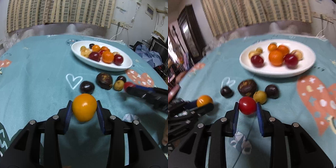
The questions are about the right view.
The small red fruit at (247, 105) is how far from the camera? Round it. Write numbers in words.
Twelve centimetres.
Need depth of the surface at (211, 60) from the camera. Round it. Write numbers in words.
Forty centimetres.
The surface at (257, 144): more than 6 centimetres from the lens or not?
Yes.
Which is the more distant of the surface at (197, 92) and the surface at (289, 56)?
The surface at (197, 92).
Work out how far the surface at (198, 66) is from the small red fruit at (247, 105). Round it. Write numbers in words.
Forty-six centimetres.
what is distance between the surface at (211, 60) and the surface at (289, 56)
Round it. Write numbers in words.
Forty centimetres.
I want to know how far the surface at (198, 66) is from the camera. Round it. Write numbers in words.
Forty centimetres.
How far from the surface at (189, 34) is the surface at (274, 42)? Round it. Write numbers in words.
One hundred seventy-one centimetres.
